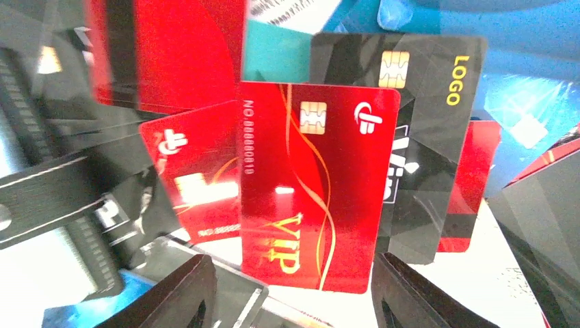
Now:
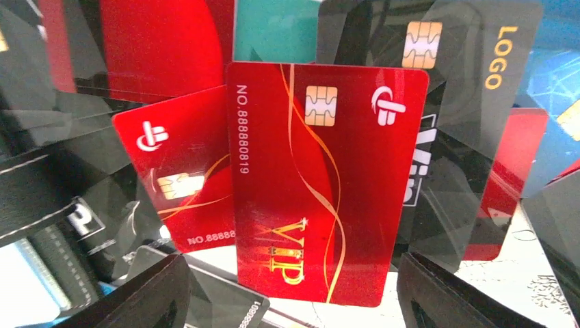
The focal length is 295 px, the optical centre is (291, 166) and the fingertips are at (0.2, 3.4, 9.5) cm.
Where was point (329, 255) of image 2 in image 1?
[321, 247]
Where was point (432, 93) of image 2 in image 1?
[404, 108]
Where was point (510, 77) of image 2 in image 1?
[466, 96]
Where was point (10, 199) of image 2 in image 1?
[57, 191]
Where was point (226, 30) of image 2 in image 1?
[237, 56]
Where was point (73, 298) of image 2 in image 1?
[99, 283]
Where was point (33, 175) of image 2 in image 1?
[75, 172]
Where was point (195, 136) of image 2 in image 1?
[209, 142]
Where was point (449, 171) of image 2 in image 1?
[421, 173]
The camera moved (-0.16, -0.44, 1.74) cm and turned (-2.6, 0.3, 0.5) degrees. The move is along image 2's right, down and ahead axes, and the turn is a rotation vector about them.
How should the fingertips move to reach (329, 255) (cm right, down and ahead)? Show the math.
Match in image 1: (321, 247)
Lens distortion: small
With the camera's turn undone = (321, 247) rotated by (2.6, -0.3, -0.5) degrees = (320, 232)
Disparity in y = 232 − 255 = -23 px
Pixels from centre = 232 − 166 = 66 px
Depth = (focal length × move down − pixels from centre × move ahead) ÷ disparity = (295 × (-0.44) − 66 × 1.74) ÷ (-23) = (-129.8 − 114.84) ÷ (-23) = -244.64 ÷ (-23) = 10.6 cm
Right of the camera = (x − centre x) × depth ÷ focal length = (329 − 291) × 10.6 ÷ 295 = 1.4 cm
Down from the camera = (y − centre y) × depth ÷ focal length = (255 − 166) × 10.6 ÷ 295 = 3.2 cm
Offset = (right, down, depth) − fingertips = (1.4, 3.2, 10.6) − (0.2, 3.4, 9.5) = (1.2, -0.2, 1.1) cm
Between the fingers? maybe
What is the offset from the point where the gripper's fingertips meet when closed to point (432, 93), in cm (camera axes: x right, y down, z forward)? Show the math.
Match in image 1: (404, 108)
Lens distortion: small
With the camera's turn undone = (404, 108) rotated by (2.6, -0.3, -0.5) degrees = (403, 93)
Disparity in x = 403 − 432 = -29 px
Pixels from centre = 403 − 291 = 112 px
Depth = (focal length × move right − pixels from centre × move ahead) ÷ disparity = (295 × (-0.16) − 112 × 1.74) ÷ (-29) = (-47.2 − 194.88) ÷ (-29) = -242.08 ÷ (-29) = 8.3 cm
Right of the camera = (x − centre x) × depth ÷ focal length = (432 − 291) × 8.3 ÷ 295 = 4.0 cm
Down from the camera = (y − centre y) × depth ÷ focal length = (93 − 166) × 8.3 ÷ 295 = -2.1 cm
Offset = (right, down, depth) − fingertips = (4.0, -2.1, 8.3) − (0.2, 3.4, 9.5) = (3.8, -5.5, -1.2) cm
Between the fingers? no
